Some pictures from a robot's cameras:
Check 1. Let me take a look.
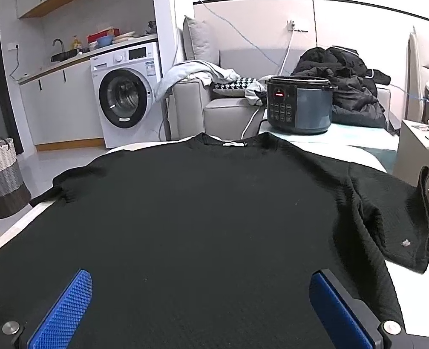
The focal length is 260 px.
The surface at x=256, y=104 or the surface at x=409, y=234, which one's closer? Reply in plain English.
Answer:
Out of the surface at x=409, y=234 and the surface at x=256, y=104, closest to the camera is the surface at x=409, y=234.
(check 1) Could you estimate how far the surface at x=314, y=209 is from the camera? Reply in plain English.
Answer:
The surface at x=314, y=209 lies at roughly 35.6 cm from the camera.
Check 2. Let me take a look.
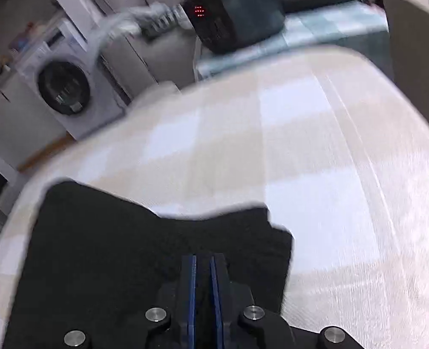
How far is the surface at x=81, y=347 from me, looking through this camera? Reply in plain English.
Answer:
From the lens, the surface at x=81, y=347 is about 5.4 cm away.
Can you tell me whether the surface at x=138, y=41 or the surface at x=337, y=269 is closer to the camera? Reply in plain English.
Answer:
From the camera's viewpoint, the closer of the surface at x=138, y=41 and the surface at x=337, y=269 is the surface at x=337, y=269.
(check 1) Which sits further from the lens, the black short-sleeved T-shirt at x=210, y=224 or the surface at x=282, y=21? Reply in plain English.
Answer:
Of the surface at x=282, y=21 and the black short-sleeved T-shirt at x=210, y=224, the one with the larger depth is the surface at x=282, y=21.
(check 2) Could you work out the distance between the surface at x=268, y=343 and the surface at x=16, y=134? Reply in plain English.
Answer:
A string stretched from the surface at x=268, y=343 to the surface at x=16, y=134 would measure 320.8 cm.
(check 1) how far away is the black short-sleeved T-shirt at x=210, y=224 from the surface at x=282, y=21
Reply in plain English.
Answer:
Straight-line distance, the surface at x=282, y=21 to the black short-sleeved T-shirt at x=210, y=224: 275.9 cm.
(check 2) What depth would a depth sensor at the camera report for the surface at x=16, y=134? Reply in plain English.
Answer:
The surface at x=16, y=134 is at a depth of 231.0 cm.
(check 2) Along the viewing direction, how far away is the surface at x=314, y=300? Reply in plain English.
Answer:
Looking through the camera, the surface at x=314, y=300 is about 13.2 cm away.
